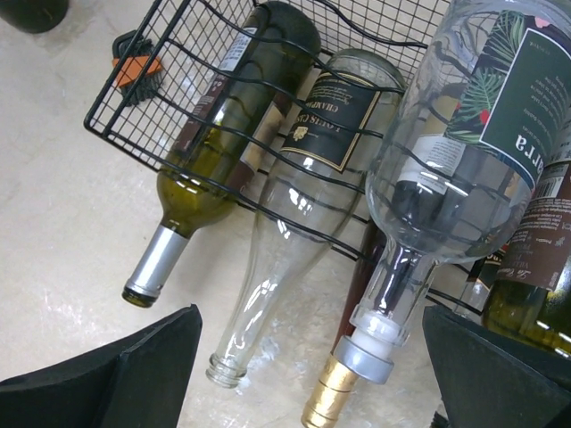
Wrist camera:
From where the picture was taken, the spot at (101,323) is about 39.4 cm away.
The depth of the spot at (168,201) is 33.6 cm.
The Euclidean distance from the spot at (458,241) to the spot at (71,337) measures 37.6 cm.
